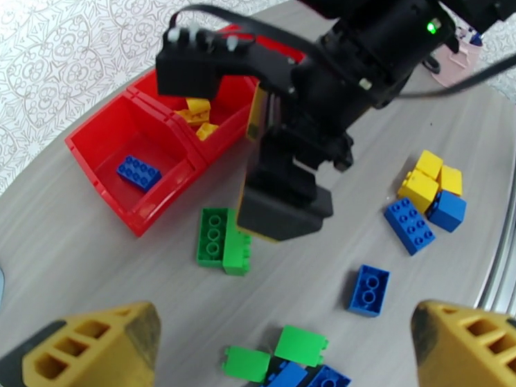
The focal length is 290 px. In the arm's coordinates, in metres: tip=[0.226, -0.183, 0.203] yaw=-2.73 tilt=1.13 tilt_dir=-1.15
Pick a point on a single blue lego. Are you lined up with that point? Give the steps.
Single blue lego: at (368, 290)
Going straight down, the gripper lands at: (283, 353)
Gap right in the picture ≈ 0.087 m
Gap up in the picture ≈ 0.061 m
Picture right, in the arm's axes = (cos(yaw), sin(yaw)) = (cos(-2.73), sin(-2.73)) = (-0.916, -0.400)
Picture up, in the arm's axes = (-sin(yaw), cos(yaw)) = (0.400, -0.916)
Move = gap right × picture right + gap up × picture up = 0.087 × (-0.916, -0.400) + 0.061 × (0.400, -0.916) = (-0.055, -0.091) m
Target = tip + move = (0.226, -0.183) + (-0.055, -0.091) = (0.171, -0.274) m
Distance to move = √((-0.055)² + (-0.091)²) = 0.106 m
Lined up (within 0.02 m)? 0.106 ≥ 0.02, so no
